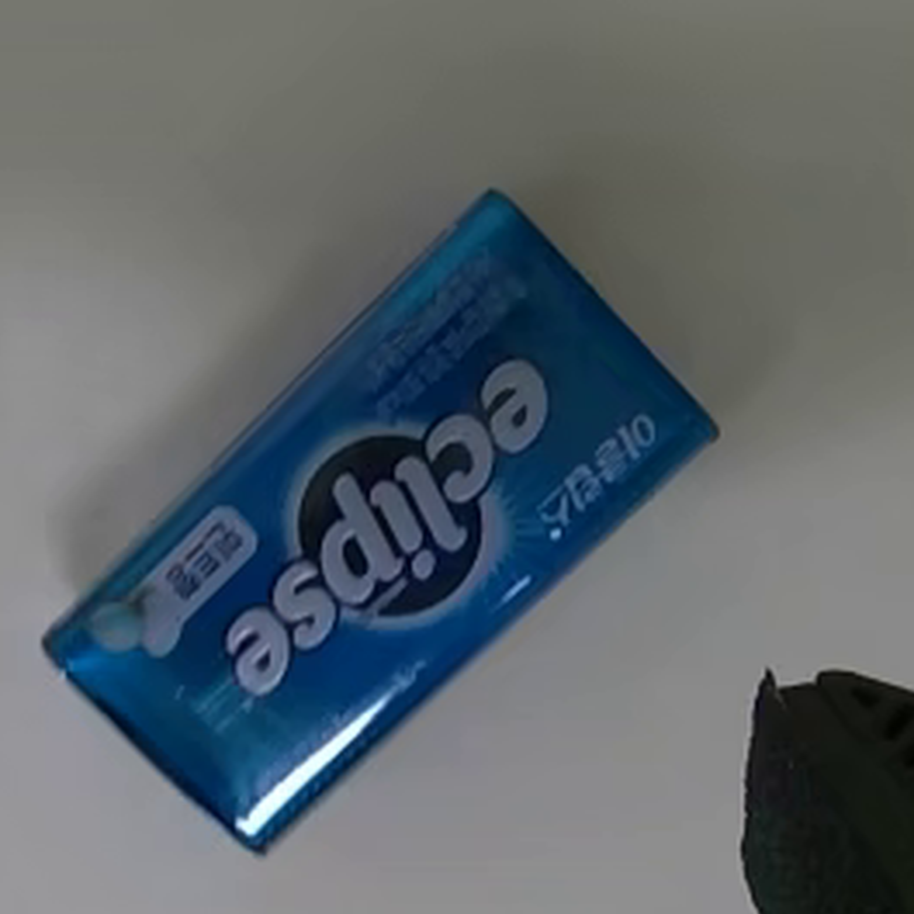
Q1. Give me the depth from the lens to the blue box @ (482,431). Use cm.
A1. 15.7

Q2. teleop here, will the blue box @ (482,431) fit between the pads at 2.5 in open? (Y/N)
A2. Y

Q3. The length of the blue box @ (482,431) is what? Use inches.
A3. 3.0

